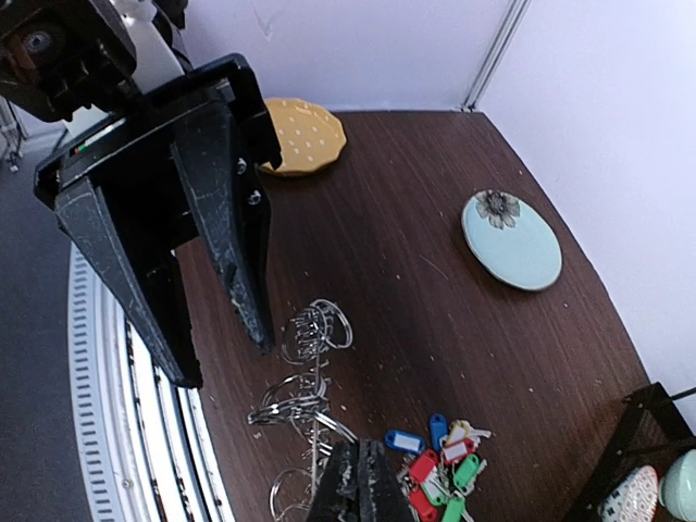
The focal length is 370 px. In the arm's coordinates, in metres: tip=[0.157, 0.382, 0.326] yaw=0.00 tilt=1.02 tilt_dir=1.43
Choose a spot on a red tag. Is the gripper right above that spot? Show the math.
Red tag: at (424, 464)
Going straight down, the gripper lands at: (294, 471)
Gap right in the picture ~ 0.144 m
Gap up in the picture ~ 0.006 m
Picture right, in the arm's axes = (cos(yaw), sin(yaw)) = (cos(0.00), sin(0.00)) = (1.000, 0.000)
Picture up, in the arm's axes = (-sin(yaw), cos(yaw)) = (0.000, 1.000)
Move = gap right * picture right + gap up * picture up = 0.144 * (1.000, 0.000) + 0.006 * (0.000, 1.000) = (0.144, 0.006) m
Target = tip + move = (0.157, 0.382) + (0.144, 0.006) = (0.301, 0.388) m
Length of the move = sqrt(0.144**2 + 0.006**2) = 0.144 m
Lined up (within 0.02 m)? 0.144 >= 0.02, so no
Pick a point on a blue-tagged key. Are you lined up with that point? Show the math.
Blue-tagged key: at (399, 440)
Going straight down, the gripper lands at: (294, 471)
Gap right in the picture ~ 0.117 m
Gap up in the picture ~ 0.036 m
Picture right, in the arm's axes = (cos(yaw), sin(yaw)) = (cos(0.00), sin(0.00)) = (1.000, 0.000)
Picture up, in the arm's axes = (-sin(yaw), cos(yaw)) = (0.000, 1.000)
Move = gap right * picture right + gap up * picture up = 0.117 * (1.000, 0.000) + 0.036 * (0.000, 1.000) = (0.117, 0.036) m
Target = tip + move = (0.157, 0.382) + (0.117, 0.036) = (0.274, 0.418) m
Length of the move = sqrt(0.117**2 + 0.036**2) = 0.122 m
Lined up (within 0.02 m)? 0.122 >= 0.02, so no
